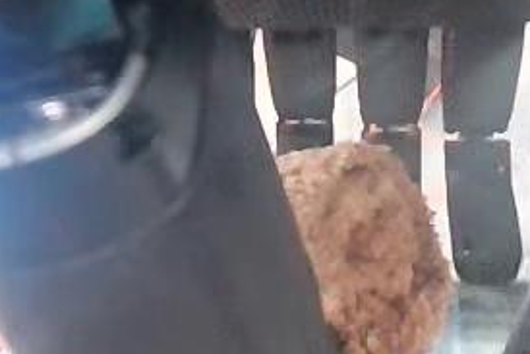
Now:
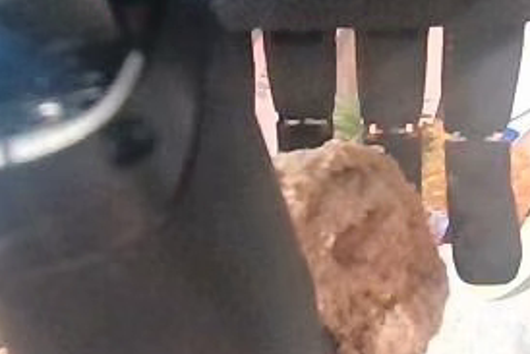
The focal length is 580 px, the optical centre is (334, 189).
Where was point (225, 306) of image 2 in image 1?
on the gripper
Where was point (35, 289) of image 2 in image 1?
on the gripper
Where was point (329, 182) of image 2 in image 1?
moved
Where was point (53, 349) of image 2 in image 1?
on the gripper
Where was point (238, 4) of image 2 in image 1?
on the gripper
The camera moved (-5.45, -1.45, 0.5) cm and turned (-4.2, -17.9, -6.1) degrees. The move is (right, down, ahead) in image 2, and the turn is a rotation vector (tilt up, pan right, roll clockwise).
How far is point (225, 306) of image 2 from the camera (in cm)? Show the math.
In image 1: it moves with the camera, so can't triangulate
Depth ≈ 6.2 cm
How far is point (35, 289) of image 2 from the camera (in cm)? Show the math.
In image 1: it moves with the camera, so can't triangulate
Depth ≈ 5.5 cm
